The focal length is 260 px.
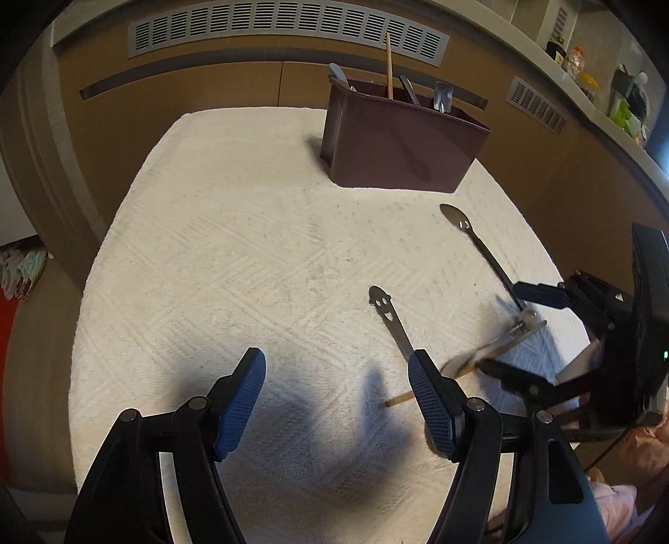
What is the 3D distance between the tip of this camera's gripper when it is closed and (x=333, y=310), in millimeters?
50

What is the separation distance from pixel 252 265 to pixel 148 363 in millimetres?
105

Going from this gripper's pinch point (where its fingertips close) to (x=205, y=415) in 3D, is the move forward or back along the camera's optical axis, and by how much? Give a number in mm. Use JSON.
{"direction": "back", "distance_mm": 64}

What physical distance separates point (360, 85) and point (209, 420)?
0.316 metres

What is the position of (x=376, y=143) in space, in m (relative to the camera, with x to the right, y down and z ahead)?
(0.040, -0.136, 0.222)

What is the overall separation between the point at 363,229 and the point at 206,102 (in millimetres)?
410

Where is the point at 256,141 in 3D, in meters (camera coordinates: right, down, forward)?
(-0.104, -0.187, 0.292)

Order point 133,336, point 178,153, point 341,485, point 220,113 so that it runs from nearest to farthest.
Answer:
point 341,485 < point 133,336 < point 178,153 < point 220,113

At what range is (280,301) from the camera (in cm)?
17.4

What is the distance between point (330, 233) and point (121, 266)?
0.611 feet

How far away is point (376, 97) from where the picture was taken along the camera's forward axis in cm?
17.6

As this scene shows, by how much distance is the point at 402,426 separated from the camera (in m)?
0.139

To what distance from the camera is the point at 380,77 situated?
365 mm

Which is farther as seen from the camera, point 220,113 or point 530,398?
point 220,113

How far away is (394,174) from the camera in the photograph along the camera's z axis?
0.261m

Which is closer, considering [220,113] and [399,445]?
[399,445]

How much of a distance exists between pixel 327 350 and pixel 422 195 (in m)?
0.225

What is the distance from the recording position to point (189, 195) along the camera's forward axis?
216mm

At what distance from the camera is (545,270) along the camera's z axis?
26.6 cm

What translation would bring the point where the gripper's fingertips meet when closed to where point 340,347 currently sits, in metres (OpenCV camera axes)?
(0.004, 0.007, 0.033)

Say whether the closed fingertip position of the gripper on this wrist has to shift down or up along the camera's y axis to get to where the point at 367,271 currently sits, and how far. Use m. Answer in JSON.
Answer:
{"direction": "up", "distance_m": 0.044}

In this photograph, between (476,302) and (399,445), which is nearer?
(399,445)

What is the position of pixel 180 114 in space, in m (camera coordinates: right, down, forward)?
(-0.299, -0.325, 0.349)

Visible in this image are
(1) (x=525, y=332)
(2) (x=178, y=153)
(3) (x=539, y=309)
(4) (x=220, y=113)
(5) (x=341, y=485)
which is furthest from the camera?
(4) (x=220, y=113)

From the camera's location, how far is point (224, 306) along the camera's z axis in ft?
0.534

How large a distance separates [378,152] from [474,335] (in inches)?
7.59

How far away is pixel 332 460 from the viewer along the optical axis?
0.122 m
